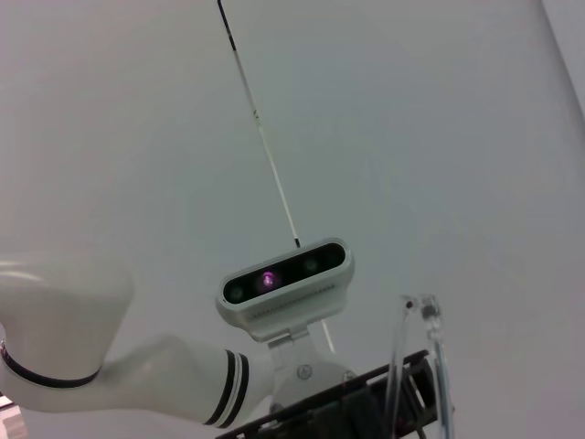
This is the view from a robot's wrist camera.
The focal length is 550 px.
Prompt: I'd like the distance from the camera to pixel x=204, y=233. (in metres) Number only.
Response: 0.626

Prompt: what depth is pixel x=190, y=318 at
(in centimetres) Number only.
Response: 62.3

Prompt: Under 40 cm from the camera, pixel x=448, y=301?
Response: No

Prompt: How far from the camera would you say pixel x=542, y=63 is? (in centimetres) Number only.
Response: 65.2

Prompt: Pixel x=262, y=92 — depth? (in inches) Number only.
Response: 25.0

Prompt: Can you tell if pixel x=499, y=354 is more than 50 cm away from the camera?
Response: Yes

